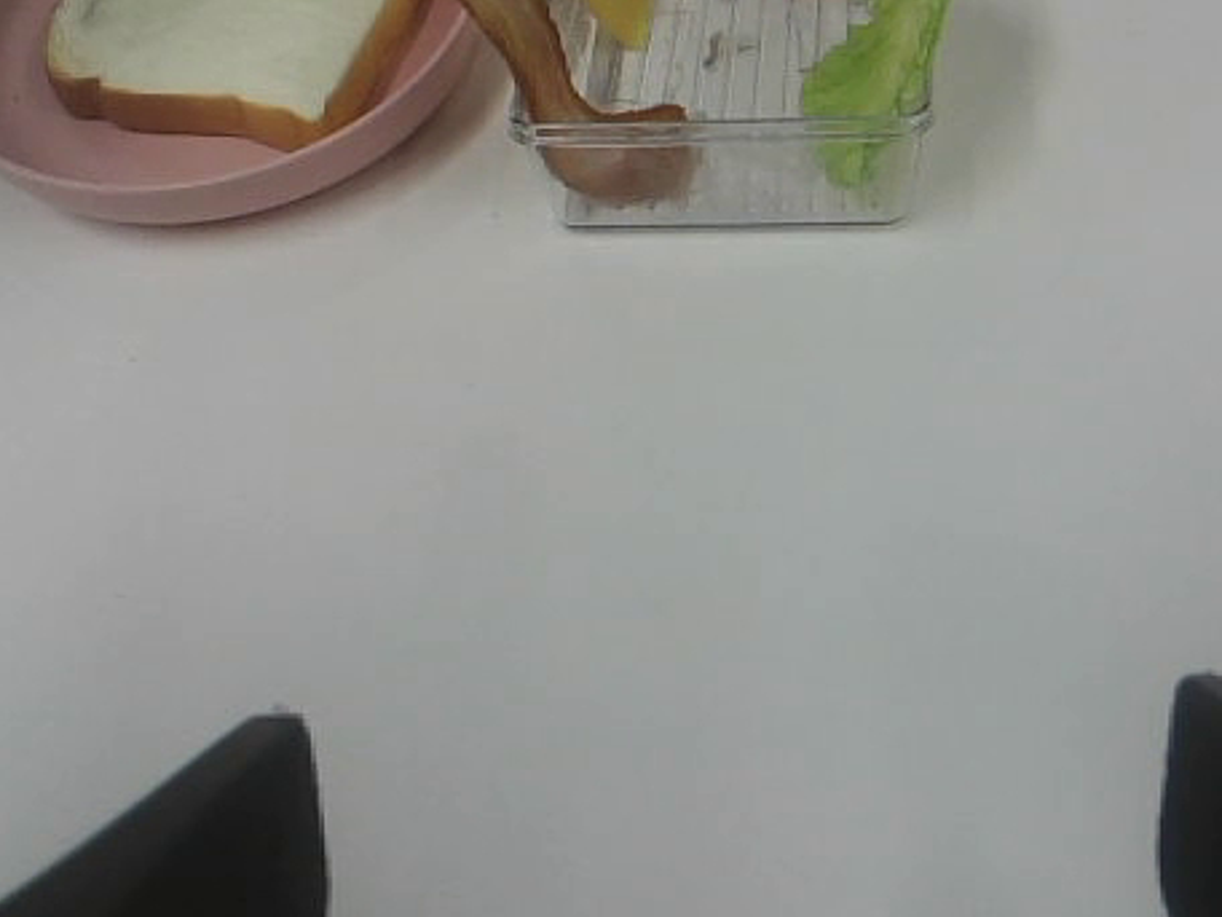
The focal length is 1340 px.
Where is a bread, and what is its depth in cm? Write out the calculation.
Location: (263, 33)
Edge pixels: (51, 19), (404, 45)
Size in the image = √((404 − 51)² + (45 − 19)²) = 354 px
Real size ≈ 13.7 cm
Depth = focal length × real size / size in the image = 1340 × 13.7 / 354 = 51.9 cm
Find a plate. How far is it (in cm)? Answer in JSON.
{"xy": [89, 167], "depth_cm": 47.6}
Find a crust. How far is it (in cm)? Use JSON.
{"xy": [148, 113], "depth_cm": 47.7}
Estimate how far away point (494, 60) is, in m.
0.50
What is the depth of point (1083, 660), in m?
0.34
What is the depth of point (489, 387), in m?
0.41
